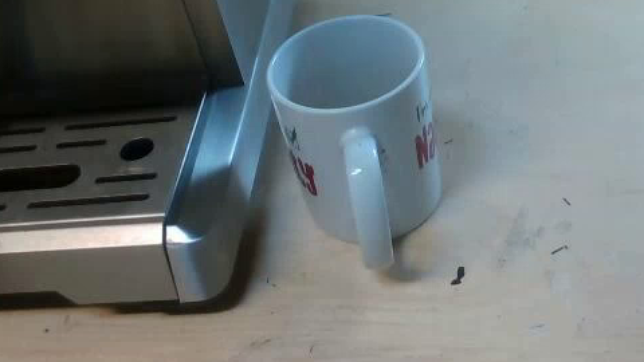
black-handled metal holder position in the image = Can't see any black-handled metal holder.
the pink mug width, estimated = Can't see any pink mug.
